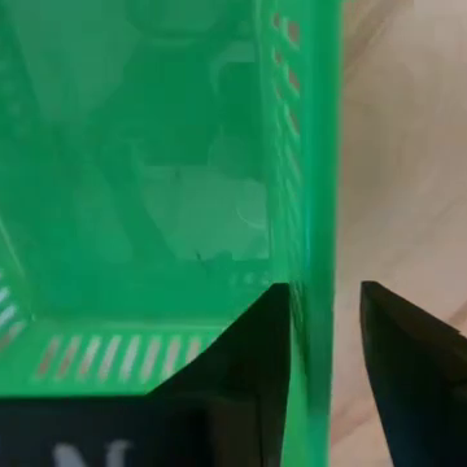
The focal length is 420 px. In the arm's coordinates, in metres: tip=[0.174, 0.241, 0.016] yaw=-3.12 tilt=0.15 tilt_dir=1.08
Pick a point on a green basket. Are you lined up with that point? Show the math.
Green basket: pixel (105, 142)
Spot straight below the gripper: (329, 247)
Error right in the picture ≈ -0.067 m
Error up in the picture ≈ 0.033 m
Picture right, in the arm's axes = (cos(yaw), sin(yaw)) = (cos(-3.12), sin(-3.12)) = (-1.000, -0.022)
Picture up, in the arm's axes = (-sin(yaw), cos(yaw)) = (0.022, -1.000)
Move = error right × picture right + error up × picture up = -0.067 × (-1.000, -0.022) + 0.033 × (0.022, -1.000) = (0.068, -0.032) m
Target = tip + move = (0.174, 0.241) + (0.068, -0.032) = (0.242, 0.209) m
Distance to move = √(0.068² + (-0.032)²) = 0.075 m
Lined up (within 0.02 m)? 0.075 ≥ 0.02, so no
